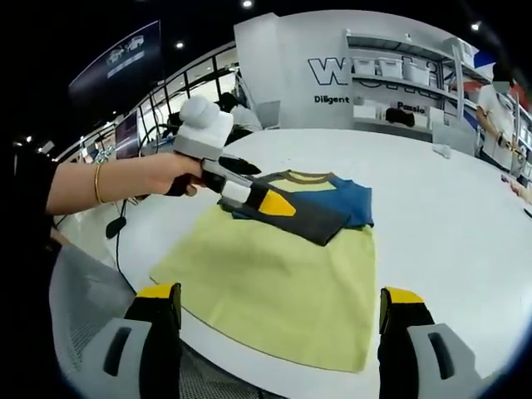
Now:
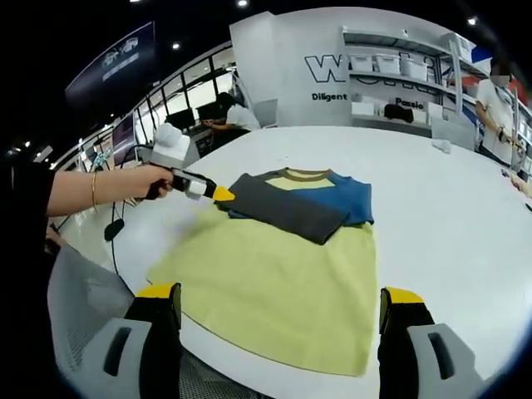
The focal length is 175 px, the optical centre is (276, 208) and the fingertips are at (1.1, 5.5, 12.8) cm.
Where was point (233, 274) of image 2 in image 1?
[236, 273]
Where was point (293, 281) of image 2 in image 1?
[295, 280]
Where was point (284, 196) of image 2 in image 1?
[287, 198]
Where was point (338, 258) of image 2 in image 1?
[339, 259]
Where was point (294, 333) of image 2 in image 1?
[296, 331]
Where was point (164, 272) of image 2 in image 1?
[167, 270]
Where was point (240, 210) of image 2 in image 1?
[243, 211]
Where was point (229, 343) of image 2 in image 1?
[232, 340]
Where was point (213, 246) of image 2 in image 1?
[216, 246]
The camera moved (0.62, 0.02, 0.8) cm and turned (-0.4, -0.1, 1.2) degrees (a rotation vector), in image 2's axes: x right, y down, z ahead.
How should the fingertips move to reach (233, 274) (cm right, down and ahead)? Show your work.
Same point in image 1: (236, 273)
Lens distortion: small
With the camera's turn undone = (236, 273) rotated by (0.4, 0.1, -1.2) degrees = (238, 272)
Disparity in x = 238 - 233 = 5 px, too small to triangulate
Estimated depth ≈ 24.3 cm
Right of the camera ≈ -6.4 cm
Down from the camera ≈ 9.9 cm
Offset = (right, down, depth) - fingertips = (-6.4, 9.9, 24.3) - (1.1, 5.5, 12.8) = (-7.5, 4.4, 11.5) cm
Between the fingers? no
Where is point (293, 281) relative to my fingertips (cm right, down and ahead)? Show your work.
Same point in image 1: (295, 280)
Lens distortion: small
With the camera's turn undone = (295, 280) rotated by (0.4, 0.1, -1.2) degrees = (297, 278)
Disparity in x = 297 - 293 = 4 px, too small to triangulate
Estimated depth ≈ 22.0 cm
Right of the camera ≈ 2.2 cm
Down from the camera ≈ 9.8 cm
Offset = (right, down, depth) - fingertips = (2.2, 9.8, 22.0) - (1.1, 5.5, 12.8) = (1.1, 4.3, 9.2) cm
Between the fingers? no
